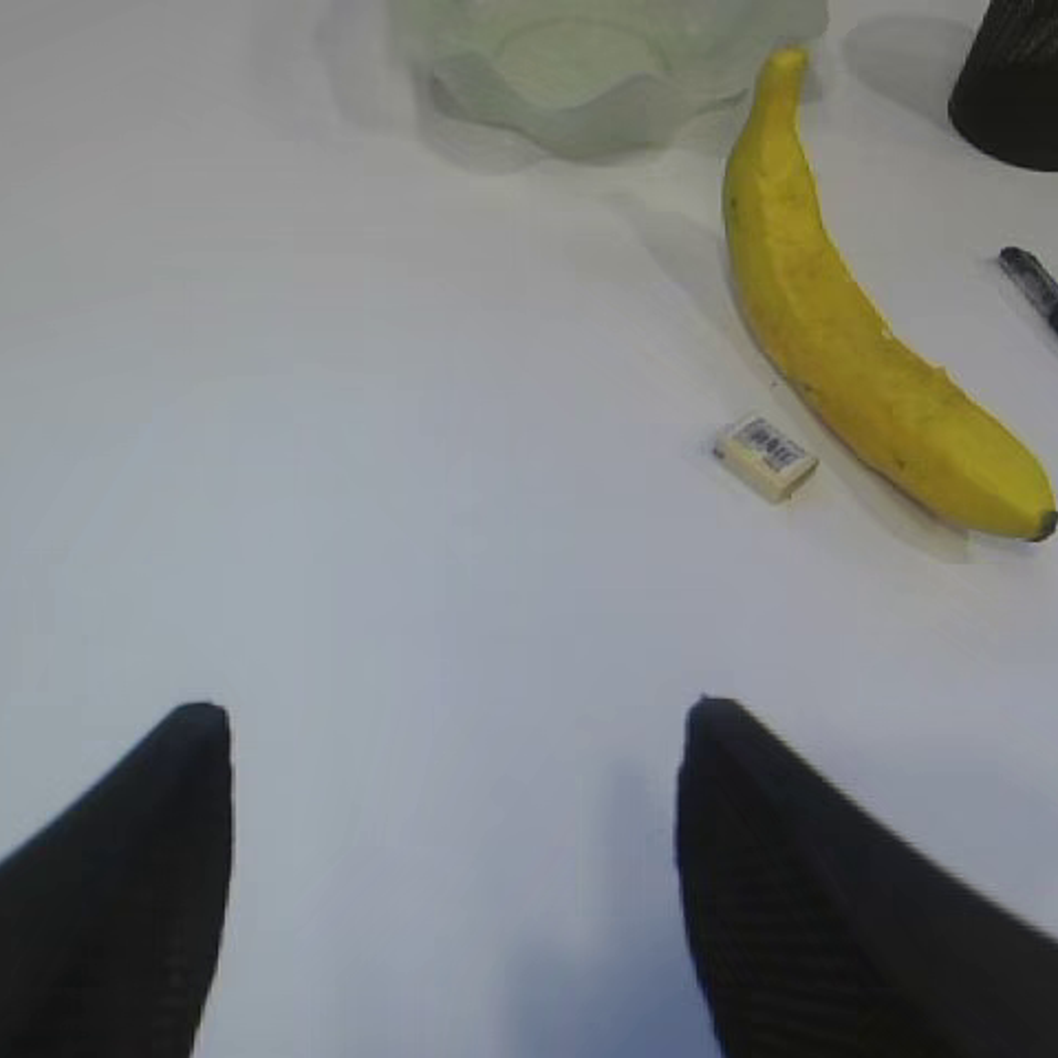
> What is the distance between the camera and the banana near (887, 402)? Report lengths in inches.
Approximately 15.5 inches.
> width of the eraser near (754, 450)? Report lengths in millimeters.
Approximately 23 millimeters.
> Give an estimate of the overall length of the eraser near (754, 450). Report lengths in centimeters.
Approximately 3.4 centimeters.
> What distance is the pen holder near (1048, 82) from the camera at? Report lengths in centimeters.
Approximately 49.1 centimeters.
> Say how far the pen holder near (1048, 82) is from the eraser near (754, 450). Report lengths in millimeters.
Approximately 244 millimeters.
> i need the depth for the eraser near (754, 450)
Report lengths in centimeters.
Approximately 40.6 centimeters.
